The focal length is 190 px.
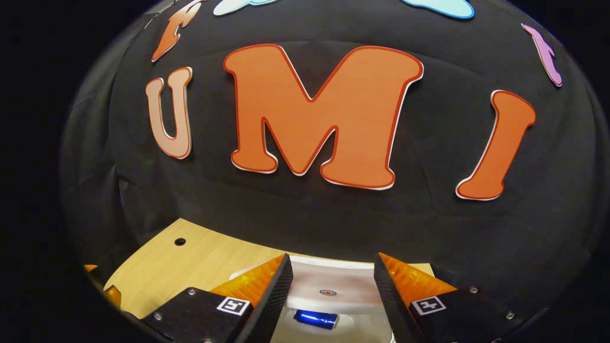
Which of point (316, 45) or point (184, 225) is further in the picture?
point (184, 225)

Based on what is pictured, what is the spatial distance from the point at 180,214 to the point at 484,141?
3.553 feet

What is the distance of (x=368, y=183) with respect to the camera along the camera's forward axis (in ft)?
1.157

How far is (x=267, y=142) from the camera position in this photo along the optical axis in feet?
1.201

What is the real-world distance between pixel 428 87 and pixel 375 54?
0.106 metres

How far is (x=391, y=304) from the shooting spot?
7.2 cm

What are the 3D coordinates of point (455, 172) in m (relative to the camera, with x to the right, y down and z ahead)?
(0.298, 0.000, 0.287)

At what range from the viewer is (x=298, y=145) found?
34.8 centimetres

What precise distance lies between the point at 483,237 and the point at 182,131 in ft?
3.054

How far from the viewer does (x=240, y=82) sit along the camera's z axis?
31.0 centimetres

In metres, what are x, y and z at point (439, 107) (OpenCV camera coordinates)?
(0.223, -0.128, 0.240)

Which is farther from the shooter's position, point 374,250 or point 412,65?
point 374,250

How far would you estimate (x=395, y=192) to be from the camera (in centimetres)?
35.0

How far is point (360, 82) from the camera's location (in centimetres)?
25.7

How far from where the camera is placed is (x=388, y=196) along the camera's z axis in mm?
360

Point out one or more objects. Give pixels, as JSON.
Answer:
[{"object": "blue pop can", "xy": [315, 318]}]

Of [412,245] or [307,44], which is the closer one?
[307,44]

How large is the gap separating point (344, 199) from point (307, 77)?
283mm
